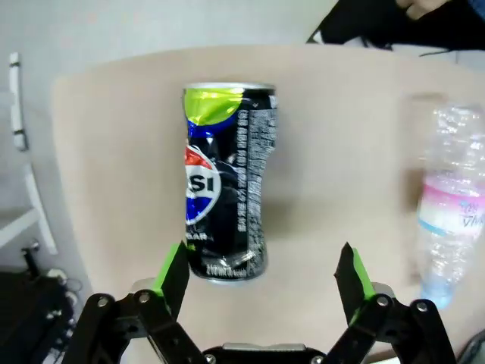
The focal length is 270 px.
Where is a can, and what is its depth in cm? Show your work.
Pixel: (225, 182)
Edge pixels: (230, 83), (230, 280)
Size in pixels = 280 - 83 = 197 px
True size ≈ 10.3 cm
Depth = focal length · true size / size in pixels = 270 · 10.3 / 197 = 14.1 cm
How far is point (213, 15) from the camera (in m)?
0.81
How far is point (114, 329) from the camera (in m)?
0.09
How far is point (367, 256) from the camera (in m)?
0.21
